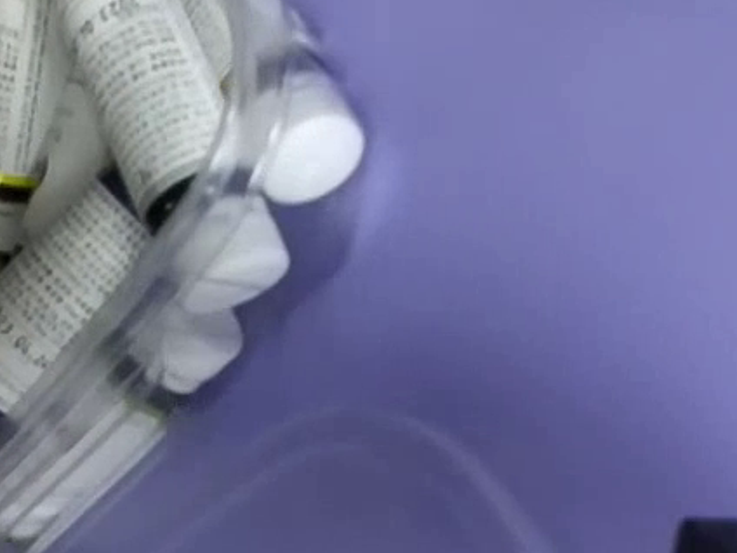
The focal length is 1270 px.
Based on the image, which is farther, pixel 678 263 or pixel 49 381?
pixel 49 381

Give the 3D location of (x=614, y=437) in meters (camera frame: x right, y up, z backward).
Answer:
(0.039, -0.027, -0.220)

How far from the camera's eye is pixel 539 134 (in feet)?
0.798

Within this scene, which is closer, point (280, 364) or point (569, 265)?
point (569, 265)

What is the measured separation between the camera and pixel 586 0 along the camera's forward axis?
0.244 metres

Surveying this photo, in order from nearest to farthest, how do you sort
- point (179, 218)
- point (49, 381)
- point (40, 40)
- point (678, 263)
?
1. point (678, 263)
2. point (179, 218)
3. point (49, 381)
4. point (40, 40)

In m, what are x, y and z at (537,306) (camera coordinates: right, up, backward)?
(0.028, -0.006, -0.234)

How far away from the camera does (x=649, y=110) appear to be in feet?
0.761

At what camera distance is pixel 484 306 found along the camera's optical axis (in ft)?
0.790

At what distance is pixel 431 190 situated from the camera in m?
0.254

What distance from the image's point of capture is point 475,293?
24.3cm

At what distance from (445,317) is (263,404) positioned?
4.5cm

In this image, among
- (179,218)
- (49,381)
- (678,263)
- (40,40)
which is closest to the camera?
(678,263)

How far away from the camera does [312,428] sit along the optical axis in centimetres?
25.8

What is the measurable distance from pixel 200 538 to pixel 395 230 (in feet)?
0.251

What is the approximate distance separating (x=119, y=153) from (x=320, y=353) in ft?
0.186

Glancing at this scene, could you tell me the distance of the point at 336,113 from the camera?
255 millimetres

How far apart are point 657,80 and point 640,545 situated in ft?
0.253

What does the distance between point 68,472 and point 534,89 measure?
125mm

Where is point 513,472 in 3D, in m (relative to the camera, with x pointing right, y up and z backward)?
(0.025, -0.034, -0.229)

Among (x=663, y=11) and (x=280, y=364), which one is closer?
(x=663, y=11)

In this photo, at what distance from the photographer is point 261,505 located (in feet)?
0.857

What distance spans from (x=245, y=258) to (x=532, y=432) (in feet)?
0.211
